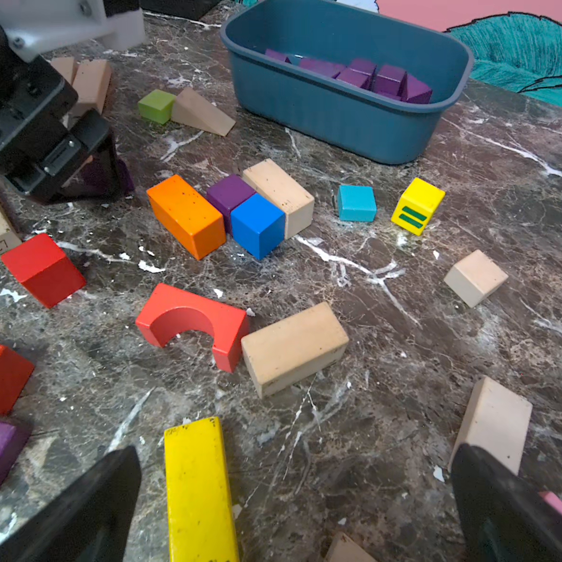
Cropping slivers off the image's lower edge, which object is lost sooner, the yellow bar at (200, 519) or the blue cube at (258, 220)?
the yellow bar
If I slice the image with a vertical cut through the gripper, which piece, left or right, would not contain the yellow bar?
right
